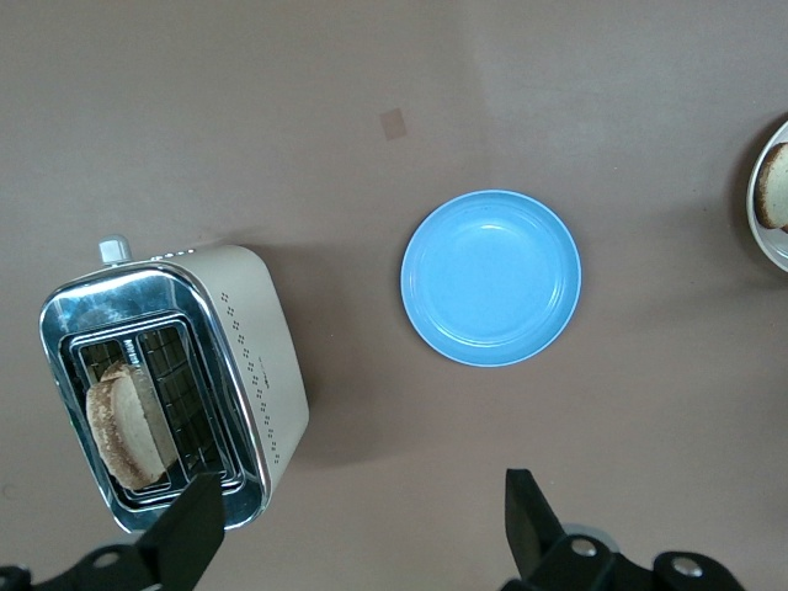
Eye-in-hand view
### Would you need to subtract from the toaster's x-coordinate to reach the centre's x?
no

### After mirroring the image left-to-right, on which side of the gripper, right or left, would the toaster sit?
right

